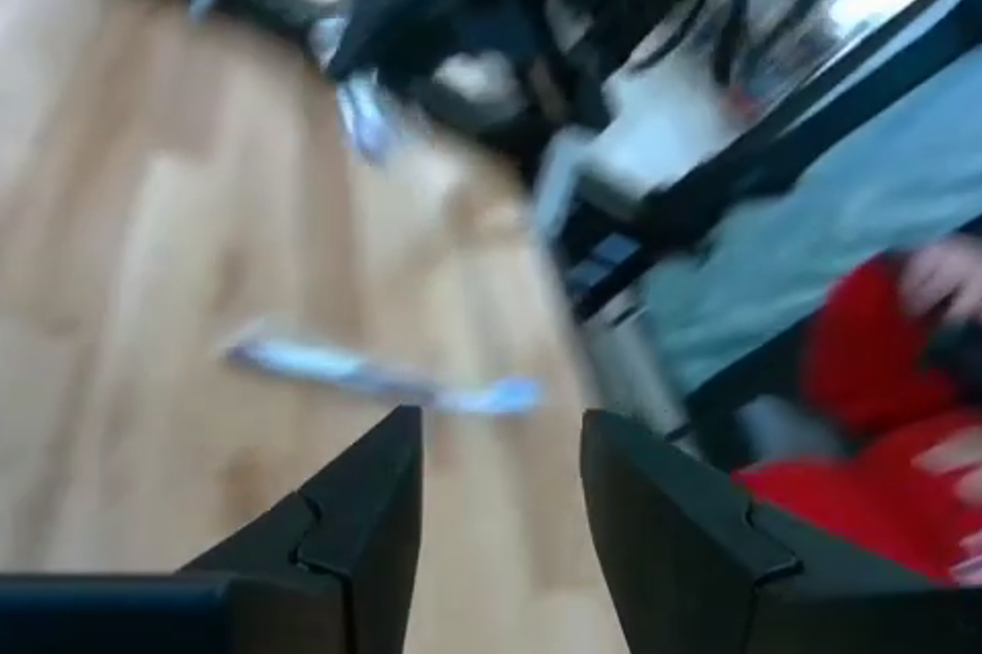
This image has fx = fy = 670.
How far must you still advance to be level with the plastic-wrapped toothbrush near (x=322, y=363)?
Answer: Roughly 0.207 meters.
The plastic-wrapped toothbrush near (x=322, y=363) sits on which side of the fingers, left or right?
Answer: The answer is left.
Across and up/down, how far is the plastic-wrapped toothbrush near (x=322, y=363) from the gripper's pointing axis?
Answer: Move the gripper 0.068 meters to the left and 0.074 meters down.
